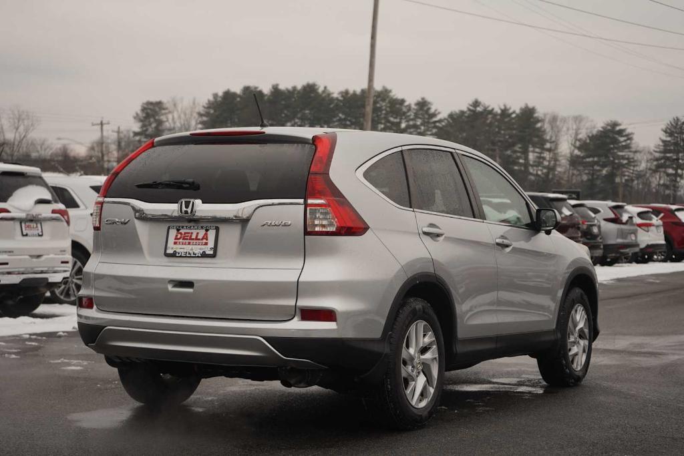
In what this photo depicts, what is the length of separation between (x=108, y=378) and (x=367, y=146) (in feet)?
10.9

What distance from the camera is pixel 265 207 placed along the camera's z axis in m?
5.12

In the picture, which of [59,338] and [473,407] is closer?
[473,407]

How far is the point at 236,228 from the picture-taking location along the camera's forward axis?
16.9 ft

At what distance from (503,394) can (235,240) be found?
2.93m

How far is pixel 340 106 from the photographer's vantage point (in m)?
77.9

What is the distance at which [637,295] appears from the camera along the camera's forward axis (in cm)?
1698

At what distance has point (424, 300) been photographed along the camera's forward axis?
582 cm

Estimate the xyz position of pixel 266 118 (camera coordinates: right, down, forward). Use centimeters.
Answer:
(-603, -879, 7638)

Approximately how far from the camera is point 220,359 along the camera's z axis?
199 inches

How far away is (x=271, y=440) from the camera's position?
17.9ft

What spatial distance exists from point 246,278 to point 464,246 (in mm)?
1713

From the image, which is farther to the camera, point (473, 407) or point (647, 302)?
point (647, 302)

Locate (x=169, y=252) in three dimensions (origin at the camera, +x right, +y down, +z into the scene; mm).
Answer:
(-958, 134, 5305)

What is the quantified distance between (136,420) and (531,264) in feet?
9.86

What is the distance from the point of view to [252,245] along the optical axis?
16.8 ft

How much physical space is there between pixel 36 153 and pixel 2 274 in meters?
70.9

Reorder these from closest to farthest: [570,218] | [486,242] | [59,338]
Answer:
[486,242] → [59,338] → [570,218]

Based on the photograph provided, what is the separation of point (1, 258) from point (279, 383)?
16.9 ft

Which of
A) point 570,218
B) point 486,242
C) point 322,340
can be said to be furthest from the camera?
point 570,218

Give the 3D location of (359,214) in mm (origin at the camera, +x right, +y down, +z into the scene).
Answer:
(97, -73, 5230)

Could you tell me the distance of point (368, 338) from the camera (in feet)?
17.0
